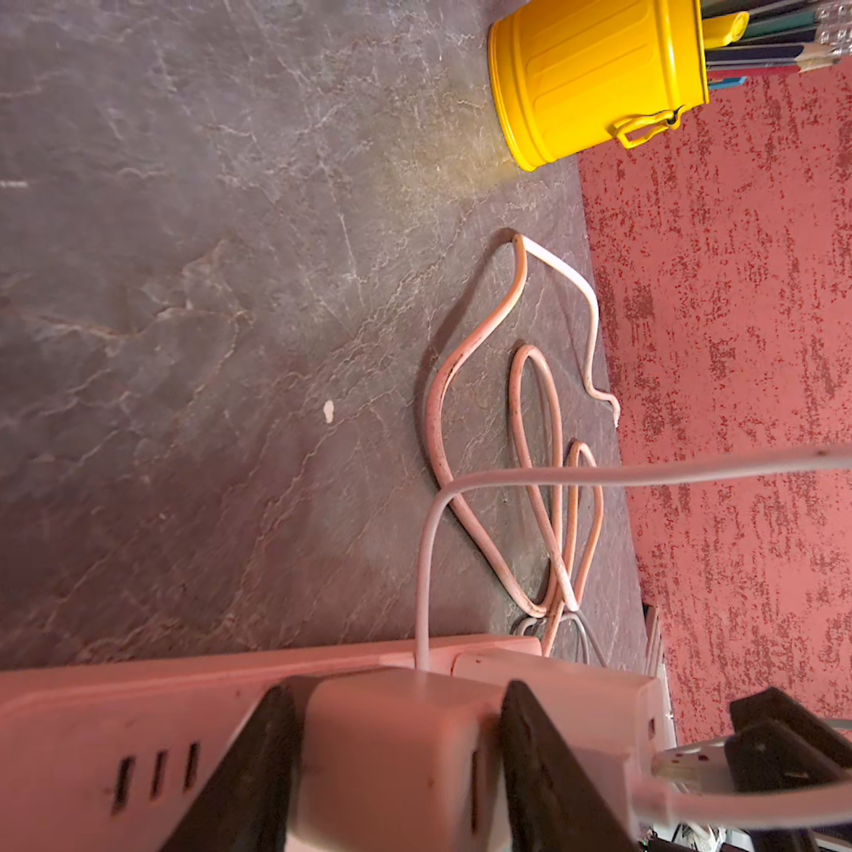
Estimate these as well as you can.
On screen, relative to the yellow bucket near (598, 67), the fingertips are lower.
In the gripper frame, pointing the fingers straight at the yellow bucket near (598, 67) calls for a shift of 120 mm right and 137 mm up.
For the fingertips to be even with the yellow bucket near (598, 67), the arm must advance 287 mm.
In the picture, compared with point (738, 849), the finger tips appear higher.
